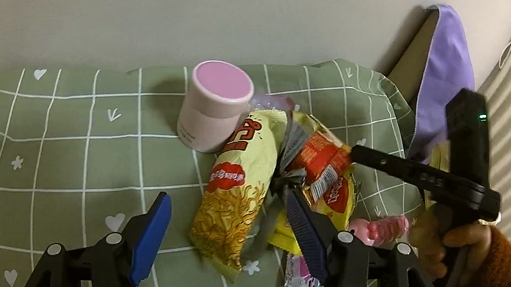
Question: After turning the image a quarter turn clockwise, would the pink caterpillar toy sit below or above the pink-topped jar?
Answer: Below.

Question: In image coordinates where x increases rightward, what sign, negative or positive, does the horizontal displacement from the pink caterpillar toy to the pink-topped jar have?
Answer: Negative.

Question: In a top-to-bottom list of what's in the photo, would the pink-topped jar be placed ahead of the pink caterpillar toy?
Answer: Yes.

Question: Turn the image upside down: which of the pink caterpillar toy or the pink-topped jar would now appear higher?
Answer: The pink caterpillar toy.

